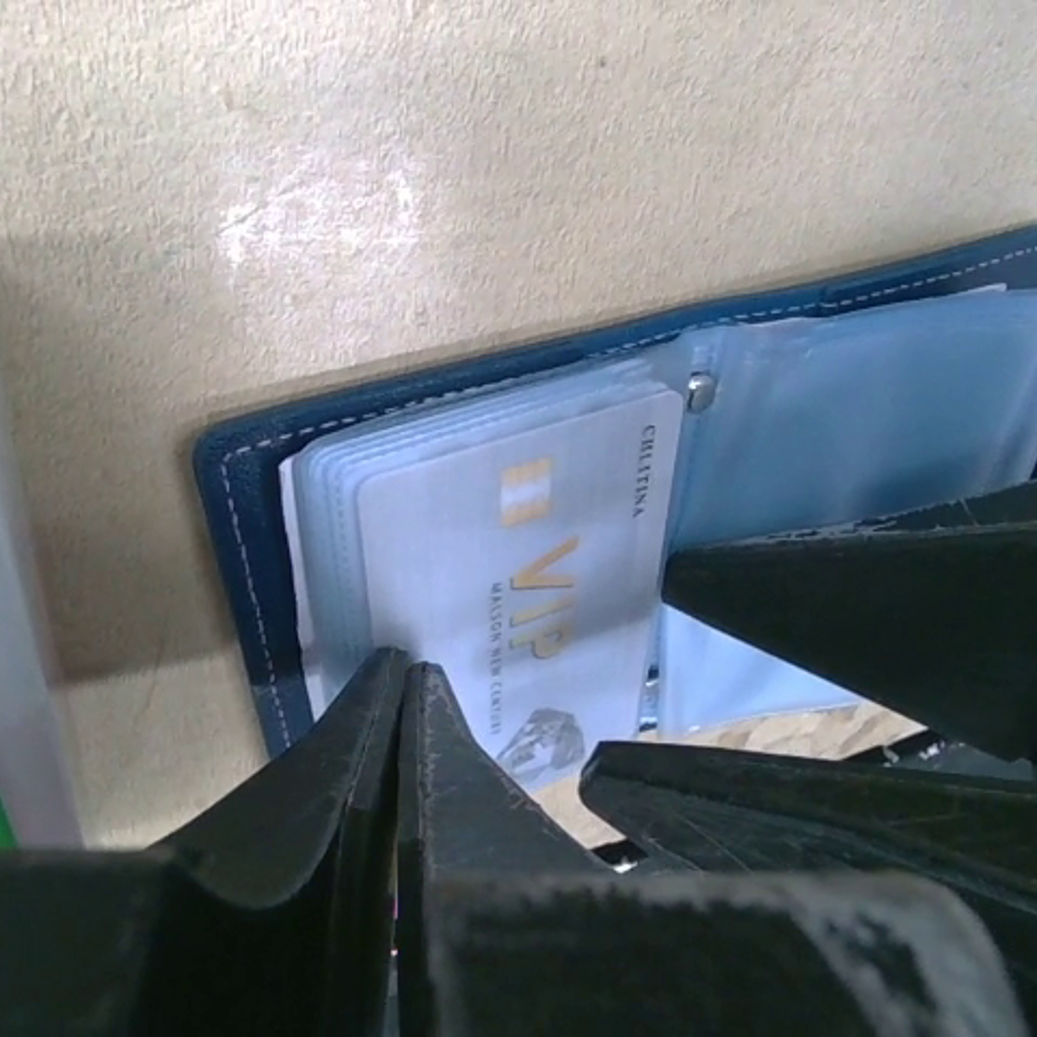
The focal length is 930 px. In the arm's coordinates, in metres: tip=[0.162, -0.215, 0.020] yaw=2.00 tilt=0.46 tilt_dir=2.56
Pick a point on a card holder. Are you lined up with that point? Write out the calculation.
Card holder: pixel (247, 443)
Going straight down, the gripper lands at: (374, 622)
Gap right in the picture ≈ -0.019 m
Gap up in the picture ≈ 0.043 m
Picture right, in the arm's axes = (cos(yaw), sin(yaw)) = (cos(2.00), sin(2.00)) = (-0.416, 0.909)
Picture up, in the arm's axes = (-sin(yaw), cos(yaw)) = (-0.909, -0.416)
Move = gap right × picture right + gap up × picture up = -0.019 × (-0.416, 0.909) + 0.043 × (-0.909, -0.416) = (-0.031, -0.035) m
New position = tip + move = (0.162, -0.215) + (-0.031, -0.035) = (0.131, -0.250) m
Distance to move = √((-0.031)² + (-0.035)²) = 0.047 m
Lined up (within 0.02 m)? 0.047 ≥ 0.02, so no
